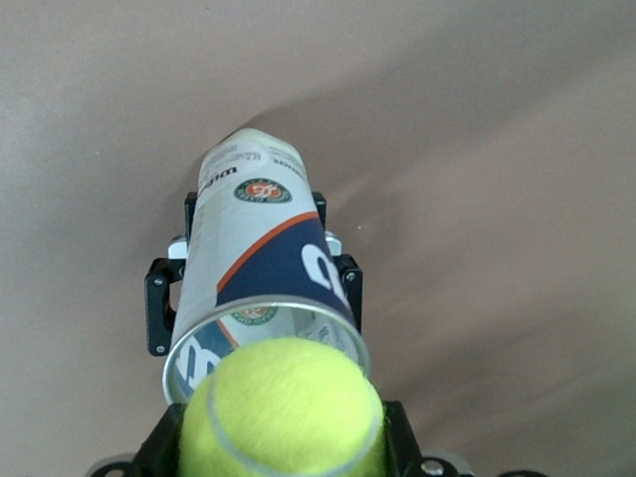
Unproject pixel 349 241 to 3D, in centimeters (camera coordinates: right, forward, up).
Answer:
(2.5, 38.0, -0.3)

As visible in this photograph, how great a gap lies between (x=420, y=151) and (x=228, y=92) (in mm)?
144

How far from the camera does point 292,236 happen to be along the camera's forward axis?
0.213 metres

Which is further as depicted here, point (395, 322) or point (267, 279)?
point (395, 322)

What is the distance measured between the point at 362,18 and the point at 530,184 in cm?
18.5

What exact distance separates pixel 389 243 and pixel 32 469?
1.413 feet

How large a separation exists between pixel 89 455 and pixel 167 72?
394 millimetres

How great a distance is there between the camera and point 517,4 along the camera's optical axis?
0.307 metres

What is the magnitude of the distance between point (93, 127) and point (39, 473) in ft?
1.254

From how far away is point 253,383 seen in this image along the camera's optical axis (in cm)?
13.9

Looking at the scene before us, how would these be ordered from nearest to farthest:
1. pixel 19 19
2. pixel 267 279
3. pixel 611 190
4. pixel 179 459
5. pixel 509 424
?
1. pixel 179 459
2. pixel 267 279
3. pixel 19 19
4. pixel 611 190
5. pixel 509 424

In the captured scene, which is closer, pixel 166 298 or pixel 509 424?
pixel 166 298

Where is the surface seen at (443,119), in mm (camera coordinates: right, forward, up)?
(91, 339, 86)

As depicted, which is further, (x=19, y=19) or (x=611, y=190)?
(x=611, y=190)

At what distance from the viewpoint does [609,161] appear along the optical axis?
370 millimetres

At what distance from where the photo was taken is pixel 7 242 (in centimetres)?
34.6

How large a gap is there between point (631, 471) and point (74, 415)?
2.209 ft

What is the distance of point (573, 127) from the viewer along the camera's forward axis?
0.353m

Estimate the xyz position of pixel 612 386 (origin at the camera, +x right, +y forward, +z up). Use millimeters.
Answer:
(325, 509, -164)

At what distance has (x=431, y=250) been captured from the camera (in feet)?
1.290

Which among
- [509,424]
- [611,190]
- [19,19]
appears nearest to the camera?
[19,19]

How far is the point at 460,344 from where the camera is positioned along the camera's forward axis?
0.452m

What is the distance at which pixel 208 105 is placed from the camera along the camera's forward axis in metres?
0.317
